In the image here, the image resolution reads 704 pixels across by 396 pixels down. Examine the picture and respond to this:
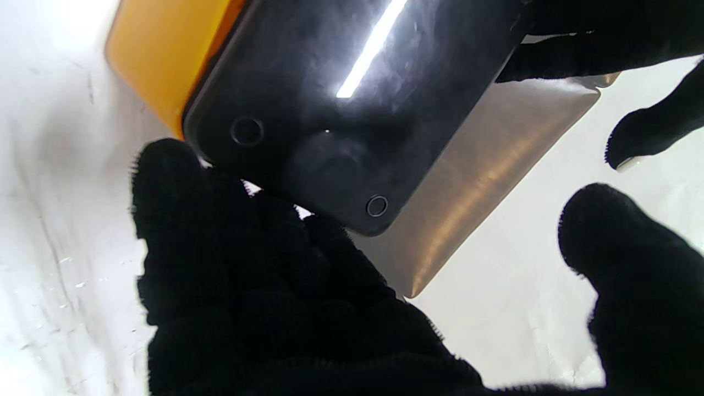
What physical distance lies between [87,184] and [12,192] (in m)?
0.030

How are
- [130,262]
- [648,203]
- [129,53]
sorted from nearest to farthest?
[129,53]
[130,262]
[648,203]

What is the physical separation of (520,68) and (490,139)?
0.265m

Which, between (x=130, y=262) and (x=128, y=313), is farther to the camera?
(x=128, y=313)

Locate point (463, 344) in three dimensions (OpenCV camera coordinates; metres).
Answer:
(0.147, 0.189, 0.389)

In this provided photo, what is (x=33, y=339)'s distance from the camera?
0.208 meters

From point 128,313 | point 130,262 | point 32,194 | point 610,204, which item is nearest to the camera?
point 610,204

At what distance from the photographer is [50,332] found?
21.5 cm

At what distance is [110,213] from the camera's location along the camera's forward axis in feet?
0.630

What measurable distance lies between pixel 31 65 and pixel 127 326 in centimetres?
24.9

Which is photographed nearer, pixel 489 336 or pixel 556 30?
pixel 556 30

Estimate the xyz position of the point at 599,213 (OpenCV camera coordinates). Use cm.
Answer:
(5.8, 0.3, 6.9)

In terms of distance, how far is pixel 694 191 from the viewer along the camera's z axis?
1.108 feet

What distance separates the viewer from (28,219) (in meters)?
0.157

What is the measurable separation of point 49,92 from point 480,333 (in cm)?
45.1

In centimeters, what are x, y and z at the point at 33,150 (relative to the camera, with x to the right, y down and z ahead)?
(-15.1, -2.3, 14.0)

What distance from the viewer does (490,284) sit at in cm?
39.2

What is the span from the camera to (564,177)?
389 mm

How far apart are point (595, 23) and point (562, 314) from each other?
1.092 ft

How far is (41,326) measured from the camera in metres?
0.206

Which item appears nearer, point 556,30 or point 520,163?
point 556,30

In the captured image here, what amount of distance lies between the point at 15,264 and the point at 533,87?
0.547m

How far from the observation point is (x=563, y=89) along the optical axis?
1.329 ft
